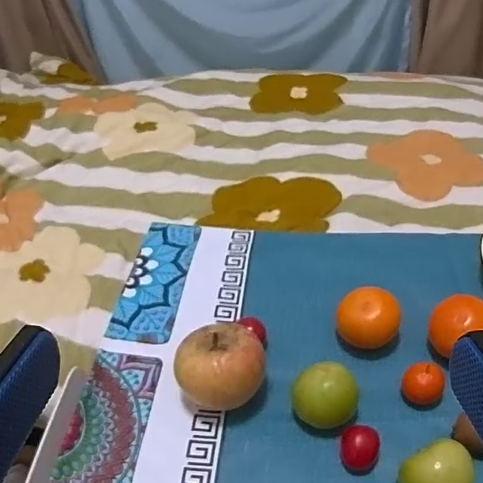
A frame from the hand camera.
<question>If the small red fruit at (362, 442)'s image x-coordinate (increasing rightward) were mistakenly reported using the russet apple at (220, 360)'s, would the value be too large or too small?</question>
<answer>Too small.</answer>
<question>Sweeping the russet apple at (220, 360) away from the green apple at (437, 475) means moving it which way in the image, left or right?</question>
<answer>Left.</answer>
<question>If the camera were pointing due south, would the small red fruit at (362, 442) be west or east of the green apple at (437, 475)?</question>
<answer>East.</answer>
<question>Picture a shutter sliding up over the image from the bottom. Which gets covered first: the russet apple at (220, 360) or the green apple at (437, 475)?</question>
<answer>The green apple.</answer>
